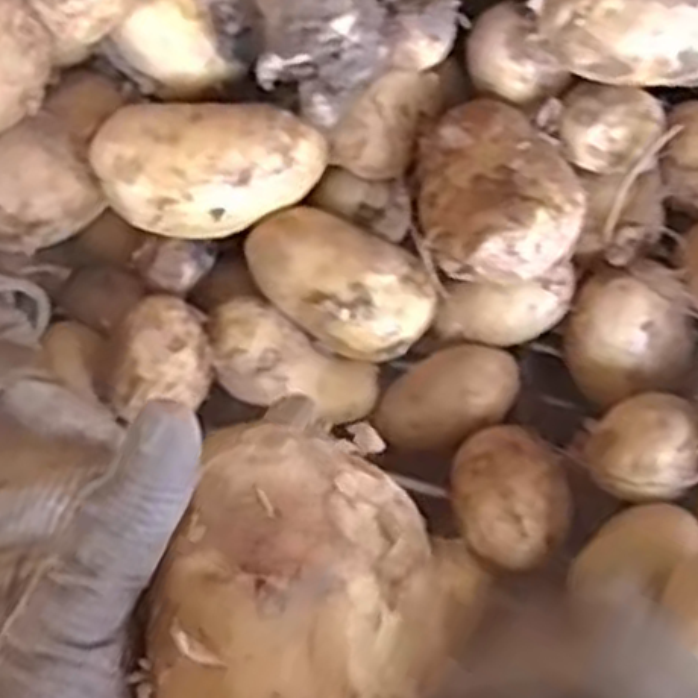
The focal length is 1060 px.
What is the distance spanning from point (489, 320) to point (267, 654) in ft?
0.924

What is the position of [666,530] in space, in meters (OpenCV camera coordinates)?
(0.131, 0.074, 0.444)

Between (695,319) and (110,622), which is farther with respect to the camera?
(695,319)

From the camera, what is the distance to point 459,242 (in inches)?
17.57

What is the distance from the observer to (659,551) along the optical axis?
1.419ft

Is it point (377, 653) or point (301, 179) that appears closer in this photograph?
point (377, 653)

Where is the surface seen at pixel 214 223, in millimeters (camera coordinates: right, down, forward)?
(-62, -58, 483)

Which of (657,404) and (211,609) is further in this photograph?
(657,404)

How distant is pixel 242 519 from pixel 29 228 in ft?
0.883

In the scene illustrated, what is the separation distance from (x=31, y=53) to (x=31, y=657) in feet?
0.968

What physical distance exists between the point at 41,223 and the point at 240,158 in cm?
10.0

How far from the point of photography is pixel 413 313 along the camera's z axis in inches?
19.28

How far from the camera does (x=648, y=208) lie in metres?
0.512

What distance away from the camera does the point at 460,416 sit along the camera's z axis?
0.496 meters

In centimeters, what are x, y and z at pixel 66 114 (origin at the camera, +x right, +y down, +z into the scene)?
(-13.3, -11.0, 48.7)

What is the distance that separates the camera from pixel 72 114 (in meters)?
0.488

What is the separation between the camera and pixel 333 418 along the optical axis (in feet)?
1.683

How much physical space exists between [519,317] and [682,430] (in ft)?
0.298

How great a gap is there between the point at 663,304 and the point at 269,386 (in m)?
0.189

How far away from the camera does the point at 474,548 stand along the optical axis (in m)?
0.463

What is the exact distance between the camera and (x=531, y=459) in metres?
0.475
